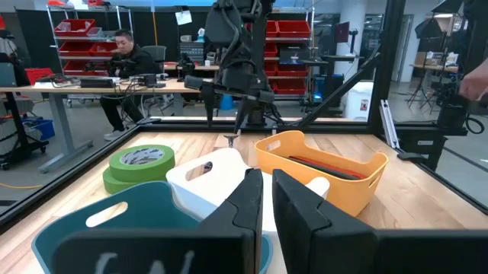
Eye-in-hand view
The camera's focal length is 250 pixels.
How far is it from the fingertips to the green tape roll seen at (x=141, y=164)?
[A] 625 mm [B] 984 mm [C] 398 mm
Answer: C
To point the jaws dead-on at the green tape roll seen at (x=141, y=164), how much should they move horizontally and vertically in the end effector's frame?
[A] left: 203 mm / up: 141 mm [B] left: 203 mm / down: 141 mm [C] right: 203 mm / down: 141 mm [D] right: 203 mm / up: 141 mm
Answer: B
